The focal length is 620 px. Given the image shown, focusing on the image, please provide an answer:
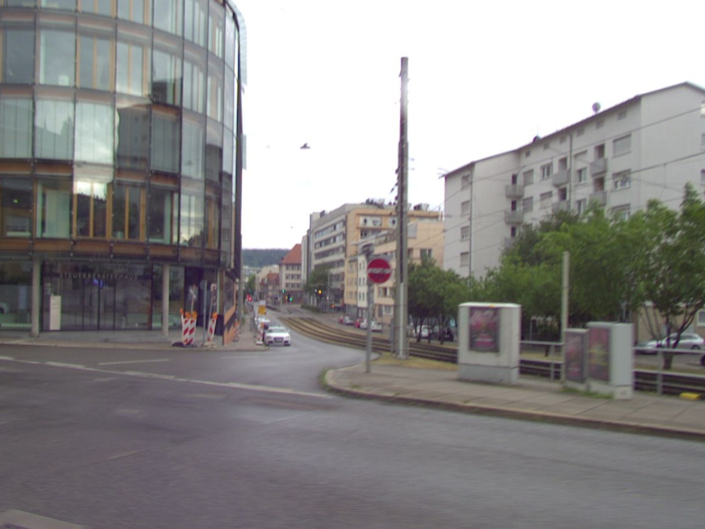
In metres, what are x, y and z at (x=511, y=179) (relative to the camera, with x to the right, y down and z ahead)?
(16.78, -8.88, 70.33)

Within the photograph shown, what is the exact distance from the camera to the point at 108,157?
85.6 feet

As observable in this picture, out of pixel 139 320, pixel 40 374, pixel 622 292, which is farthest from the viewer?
pixel 139 320

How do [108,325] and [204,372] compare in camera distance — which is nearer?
[204,372]

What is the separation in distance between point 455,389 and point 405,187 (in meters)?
15.2

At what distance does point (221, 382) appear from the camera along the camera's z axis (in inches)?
465

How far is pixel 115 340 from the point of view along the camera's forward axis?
26555mm

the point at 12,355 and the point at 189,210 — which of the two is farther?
the point at 189,210

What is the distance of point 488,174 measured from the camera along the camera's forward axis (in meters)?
69.7

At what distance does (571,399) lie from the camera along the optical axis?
33.4 feet

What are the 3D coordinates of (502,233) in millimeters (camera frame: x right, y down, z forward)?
(15753, -3167, 69682)

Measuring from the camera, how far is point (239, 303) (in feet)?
244

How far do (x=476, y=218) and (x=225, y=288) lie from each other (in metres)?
40.6

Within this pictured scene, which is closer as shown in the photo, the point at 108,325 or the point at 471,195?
the point at 108,325

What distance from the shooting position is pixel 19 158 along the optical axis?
24.8 m

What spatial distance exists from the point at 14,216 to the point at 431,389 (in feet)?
132

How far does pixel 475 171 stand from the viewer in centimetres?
6925

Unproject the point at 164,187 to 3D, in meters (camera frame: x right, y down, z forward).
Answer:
(-8.62, -3.44, 27.81)

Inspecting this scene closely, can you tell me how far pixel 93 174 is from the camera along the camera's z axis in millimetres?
26033

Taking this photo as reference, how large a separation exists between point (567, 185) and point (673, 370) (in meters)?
51.2

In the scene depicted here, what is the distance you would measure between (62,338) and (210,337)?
640 cm

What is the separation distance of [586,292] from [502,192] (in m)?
42.4

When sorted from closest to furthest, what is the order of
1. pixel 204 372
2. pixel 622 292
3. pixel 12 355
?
pixel 204 372, pixel 12 355, pixel 622 292
